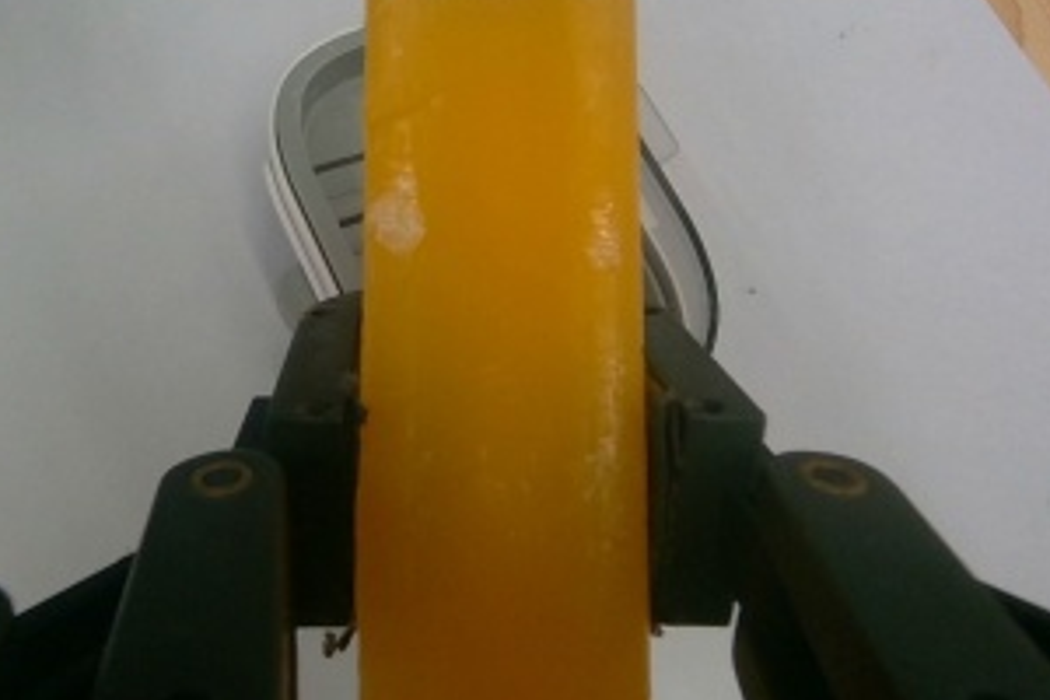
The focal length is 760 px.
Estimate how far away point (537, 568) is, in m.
0.076
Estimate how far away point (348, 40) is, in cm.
20.0
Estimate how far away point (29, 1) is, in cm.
25.4
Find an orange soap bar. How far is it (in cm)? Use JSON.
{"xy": [502, 530], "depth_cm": 7.7}
